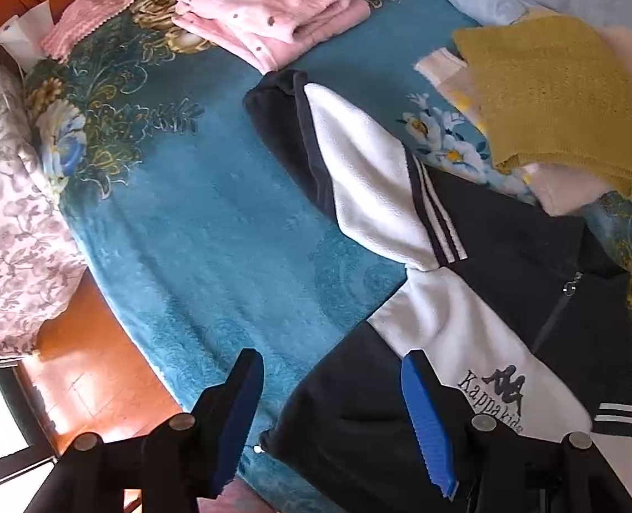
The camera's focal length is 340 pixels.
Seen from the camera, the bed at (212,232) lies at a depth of 42.8 cm.
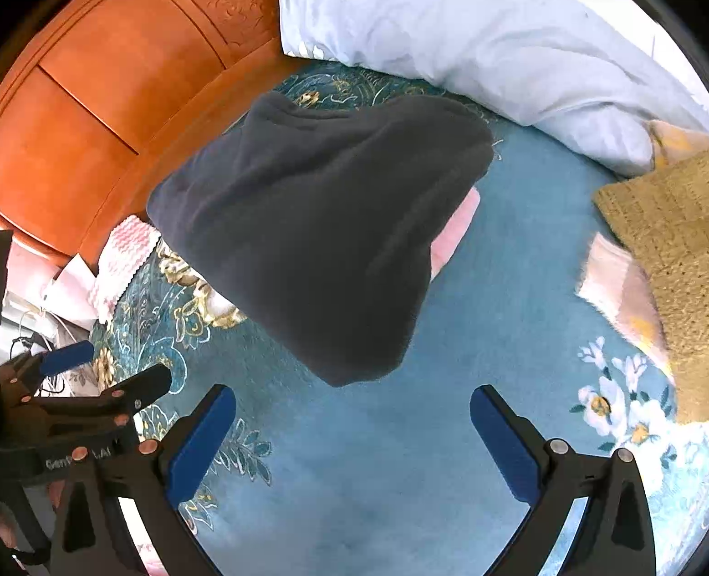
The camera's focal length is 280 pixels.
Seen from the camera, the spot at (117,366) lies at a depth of 33.2 cm.
